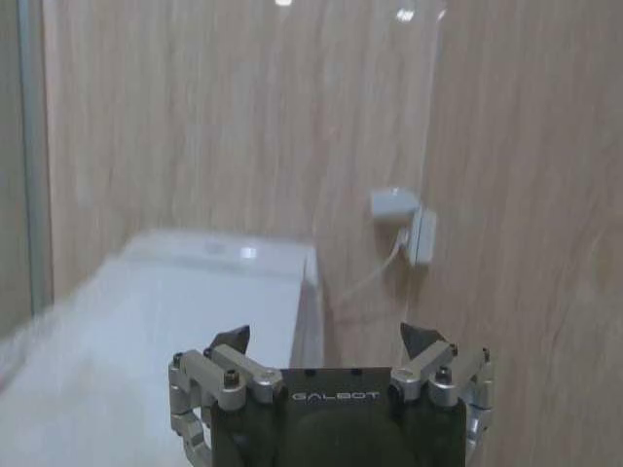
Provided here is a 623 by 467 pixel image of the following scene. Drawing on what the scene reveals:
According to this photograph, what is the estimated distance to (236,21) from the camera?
77.6 centimetres

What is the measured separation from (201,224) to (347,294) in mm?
408

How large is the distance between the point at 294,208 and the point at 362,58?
0.323m

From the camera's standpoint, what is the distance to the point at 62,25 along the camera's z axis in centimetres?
77.7

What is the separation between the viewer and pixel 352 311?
0.841 metres

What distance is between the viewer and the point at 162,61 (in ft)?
2.581

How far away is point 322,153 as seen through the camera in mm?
799

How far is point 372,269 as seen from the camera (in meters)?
0.822

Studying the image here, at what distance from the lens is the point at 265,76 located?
2.577 feet

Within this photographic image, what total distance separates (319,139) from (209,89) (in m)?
0.293

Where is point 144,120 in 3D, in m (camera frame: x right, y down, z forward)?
(-0.442, -0.225, 0.802)

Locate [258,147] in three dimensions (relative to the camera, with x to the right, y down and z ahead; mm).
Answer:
(-149, -172, 804)

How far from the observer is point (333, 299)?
83.9 centimetres

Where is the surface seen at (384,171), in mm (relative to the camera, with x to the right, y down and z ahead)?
(171, -124, 794)

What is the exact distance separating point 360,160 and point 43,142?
2.681 ft

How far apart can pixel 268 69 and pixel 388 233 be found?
1.419ft

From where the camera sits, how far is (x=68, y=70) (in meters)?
0.788

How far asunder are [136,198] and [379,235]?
2.093ft
